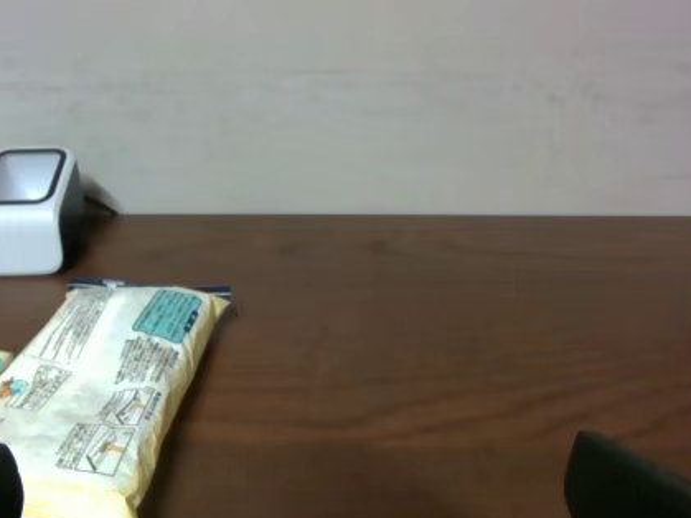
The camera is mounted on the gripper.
To line the gripper up with the long white snack bag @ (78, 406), it needs to move 113 mm left.
Looking down the gripper's axis, the fingertips are behind the long white snack bag by 167 mm.
Counting only the direction the gripper points, the white barcode scanner is ahead of the jaw tips by 378 mm.
To be in line with the white barcode scanner, the fingertips should slide 231 mm left.
